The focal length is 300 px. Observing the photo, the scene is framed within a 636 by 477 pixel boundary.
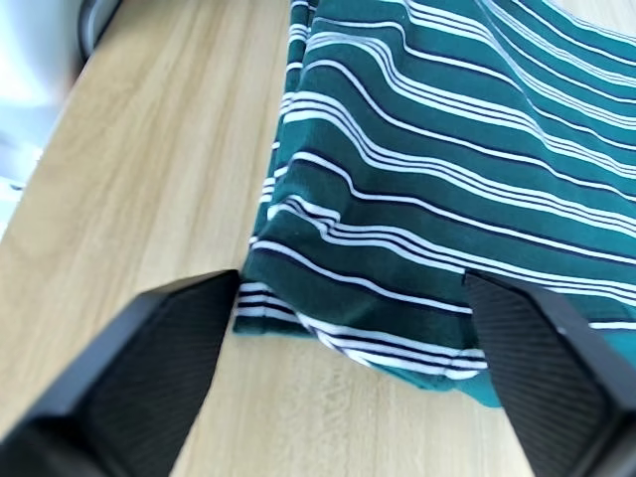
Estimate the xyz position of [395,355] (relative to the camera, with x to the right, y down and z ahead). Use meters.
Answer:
(0.026, 0.035, 0.107)

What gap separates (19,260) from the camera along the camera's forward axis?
0.302 feet

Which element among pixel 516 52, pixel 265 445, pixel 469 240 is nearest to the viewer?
pixel 265 445

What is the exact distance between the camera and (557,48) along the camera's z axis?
0.689 feet

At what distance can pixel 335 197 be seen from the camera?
0.380 feet

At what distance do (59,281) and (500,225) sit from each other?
0.559 feet

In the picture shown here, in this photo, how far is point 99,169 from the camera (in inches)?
4.24

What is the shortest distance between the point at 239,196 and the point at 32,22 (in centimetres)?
8.8

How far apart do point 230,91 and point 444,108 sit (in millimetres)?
102

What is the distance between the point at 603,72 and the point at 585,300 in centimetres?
19.3

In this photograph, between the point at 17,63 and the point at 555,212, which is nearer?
the point at 17,63

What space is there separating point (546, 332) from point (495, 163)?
0.113m

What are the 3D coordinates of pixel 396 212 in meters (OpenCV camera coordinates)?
(0.030, -0.018, 0.125)

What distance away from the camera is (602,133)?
19.0cm

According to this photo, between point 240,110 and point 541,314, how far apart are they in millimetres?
128

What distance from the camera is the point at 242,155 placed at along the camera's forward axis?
12.3cm

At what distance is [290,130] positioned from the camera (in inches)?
4.74

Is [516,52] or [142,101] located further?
[516,52]

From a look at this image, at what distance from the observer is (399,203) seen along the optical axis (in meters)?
0.127

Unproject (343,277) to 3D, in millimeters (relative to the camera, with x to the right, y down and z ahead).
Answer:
(7, 8, 109)

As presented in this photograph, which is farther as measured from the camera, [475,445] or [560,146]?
[560,146]

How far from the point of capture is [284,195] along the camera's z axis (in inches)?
4.34

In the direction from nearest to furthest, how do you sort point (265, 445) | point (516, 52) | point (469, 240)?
point (265, 445), point (469, 240), point (516, 52)
